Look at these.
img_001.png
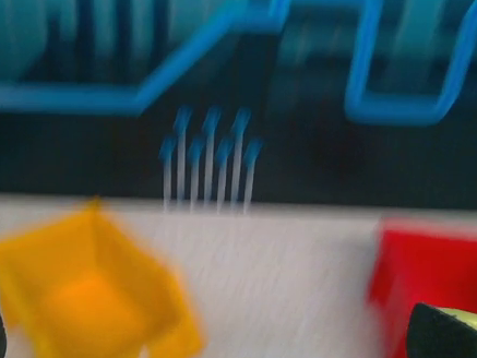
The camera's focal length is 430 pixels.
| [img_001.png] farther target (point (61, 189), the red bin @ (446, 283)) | point (61, 189) |
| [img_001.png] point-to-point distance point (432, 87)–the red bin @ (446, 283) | 23.5 cm |
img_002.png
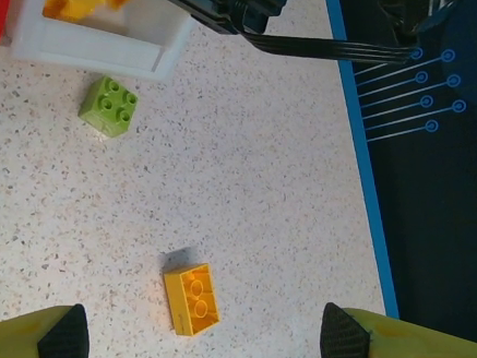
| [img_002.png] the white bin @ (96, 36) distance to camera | 26.9 cm |
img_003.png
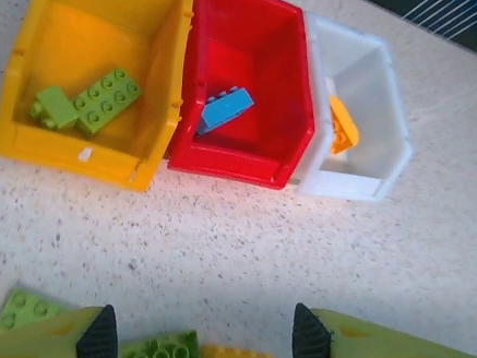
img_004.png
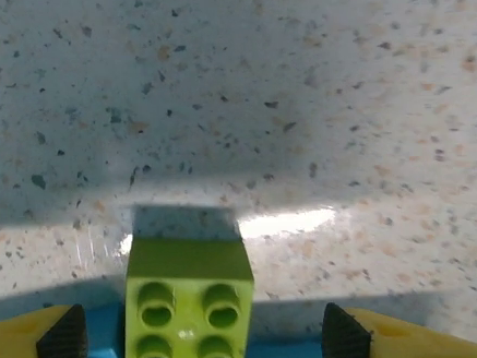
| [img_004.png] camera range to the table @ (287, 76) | 10.6 cm |
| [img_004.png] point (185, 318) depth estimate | 10.6 cm |
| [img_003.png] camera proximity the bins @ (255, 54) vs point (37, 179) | point (37, 179) |
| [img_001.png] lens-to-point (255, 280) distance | 46.8 cm |
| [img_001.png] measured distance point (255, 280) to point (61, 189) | 29.9 cm |
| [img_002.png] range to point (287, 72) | 53.0 cm |
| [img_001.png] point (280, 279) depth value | 47.4 cm |
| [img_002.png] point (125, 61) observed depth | 29.4 cm |
